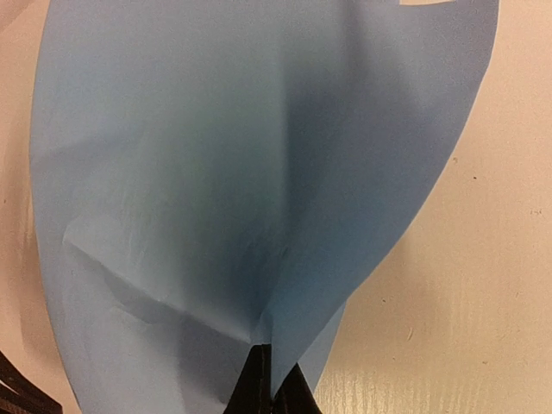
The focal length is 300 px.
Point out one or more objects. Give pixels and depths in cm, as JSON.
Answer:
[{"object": "paper", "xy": [172, 172], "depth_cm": 16.2}]

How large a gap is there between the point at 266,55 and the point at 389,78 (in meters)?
0.067

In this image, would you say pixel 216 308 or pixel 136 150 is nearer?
pixel 216 308

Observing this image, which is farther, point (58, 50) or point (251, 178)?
point (58, 50)

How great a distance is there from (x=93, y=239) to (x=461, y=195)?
21.8cm

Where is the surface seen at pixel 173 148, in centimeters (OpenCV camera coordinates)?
(-5.5, -3.4, 16.3)

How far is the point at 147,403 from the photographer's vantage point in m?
0.153

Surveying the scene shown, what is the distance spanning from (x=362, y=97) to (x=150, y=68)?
0.450ft

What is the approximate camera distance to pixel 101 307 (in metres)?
0.171

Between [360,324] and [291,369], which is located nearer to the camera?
[291,369]

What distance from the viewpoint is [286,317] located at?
0.451 ft

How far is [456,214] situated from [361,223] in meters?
0.046

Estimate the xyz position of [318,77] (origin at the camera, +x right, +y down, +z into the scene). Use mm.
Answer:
(25, -67, 141)

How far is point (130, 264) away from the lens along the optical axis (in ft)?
0.540

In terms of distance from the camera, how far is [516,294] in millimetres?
105

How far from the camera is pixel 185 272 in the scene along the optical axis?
0.154 metres

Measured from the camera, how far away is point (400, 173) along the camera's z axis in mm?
130

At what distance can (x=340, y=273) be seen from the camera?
0.437 feet
